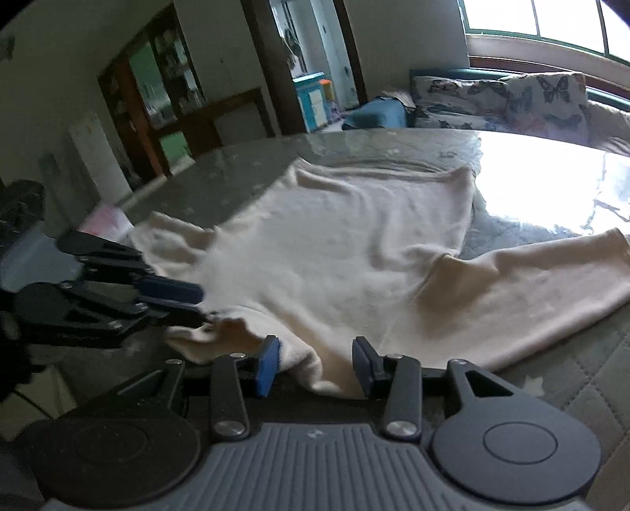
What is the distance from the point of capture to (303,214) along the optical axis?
34.8cm

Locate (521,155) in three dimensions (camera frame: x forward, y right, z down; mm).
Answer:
(366, 343, -196)

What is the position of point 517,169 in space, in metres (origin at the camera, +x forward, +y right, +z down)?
(0.336, 0.301, -0.155)

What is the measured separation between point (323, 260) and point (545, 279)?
19.8 centimetres

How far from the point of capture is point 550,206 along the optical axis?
0.844 feet

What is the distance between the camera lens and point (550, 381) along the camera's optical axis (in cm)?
12.3

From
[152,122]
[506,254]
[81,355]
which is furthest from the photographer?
[152,122]

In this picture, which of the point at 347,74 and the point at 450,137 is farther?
the point at 347,74

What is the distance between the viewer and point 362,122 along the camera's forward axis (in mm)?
1222

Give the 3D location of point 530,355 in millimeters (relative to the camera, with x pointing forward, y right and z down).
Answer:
(139, 133, 50)

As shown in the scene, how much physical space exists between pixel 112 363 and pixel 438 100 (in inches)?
72.61

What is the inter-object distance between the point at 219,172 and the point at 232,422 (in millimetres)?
647

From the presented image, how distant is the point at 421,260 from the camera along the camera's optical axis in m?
0.23

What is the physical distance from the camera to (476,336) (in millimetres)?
160

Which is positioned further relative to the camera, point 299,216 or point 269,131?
point 269,131

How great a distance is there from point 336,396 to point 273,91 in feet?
8.53

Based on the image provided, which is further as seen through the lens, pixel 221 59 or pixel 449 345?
pixel 221 59

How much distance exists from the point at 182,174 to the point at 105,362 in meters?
0.63

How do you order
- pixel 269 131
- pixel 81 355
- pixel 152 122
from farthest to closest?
1. pixel 152 122
2. pixel 269 131
3. pixel 81 355

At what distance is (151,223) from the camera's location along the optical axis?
45.9 centimetres

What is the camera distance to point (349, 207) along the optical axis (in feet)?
1.10

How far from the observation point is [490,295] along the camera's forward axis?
17.8 centimetres

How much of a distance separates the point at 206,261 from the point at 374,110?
1312mm
